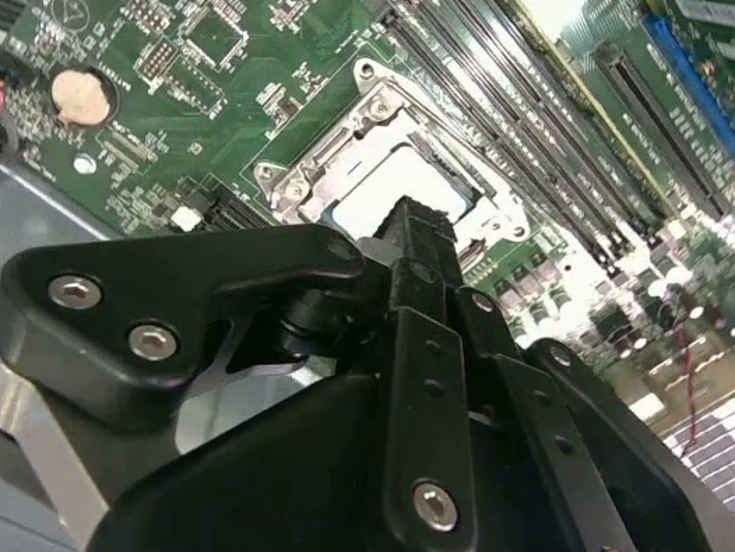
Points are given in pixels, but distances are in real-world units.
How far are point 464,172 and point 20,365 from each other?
0.178 m

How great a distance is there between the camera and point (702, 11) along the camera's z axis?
0.158 meters

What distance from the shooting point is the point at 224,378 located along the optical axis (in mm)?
103

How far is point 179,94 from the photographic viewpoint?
20.5 centimetres

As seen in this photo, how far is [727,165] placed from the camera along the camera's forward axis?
8.98 inches

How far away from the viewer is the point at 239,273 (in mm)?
93

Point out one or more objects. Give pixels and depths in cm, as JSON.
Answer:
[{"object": "cpu", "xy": [389, 180], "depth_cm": 21.8}]

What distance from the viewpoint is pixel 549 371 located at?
4.56 inches

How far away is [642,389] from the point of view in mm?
262

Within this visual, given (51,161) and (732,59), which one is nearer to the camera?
(732,59)

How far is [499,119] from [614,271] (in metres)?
0.083

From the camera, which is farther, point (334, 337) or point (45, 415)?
point (334, 337)

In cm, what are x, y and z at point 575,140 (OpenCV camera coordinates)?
(8.3, -5.4, 21.7)

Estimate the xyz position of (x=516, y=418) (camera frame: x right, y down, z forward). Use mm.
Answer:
(24, 23, 90)

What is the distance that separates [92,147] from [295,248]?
14.8 cm

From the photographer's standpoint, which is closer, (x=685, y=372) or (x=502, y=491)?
(x=502, y=491)

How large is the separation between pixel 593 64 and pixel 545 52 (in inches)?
0.79

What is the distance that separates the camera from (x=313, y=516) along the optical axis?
0.066m
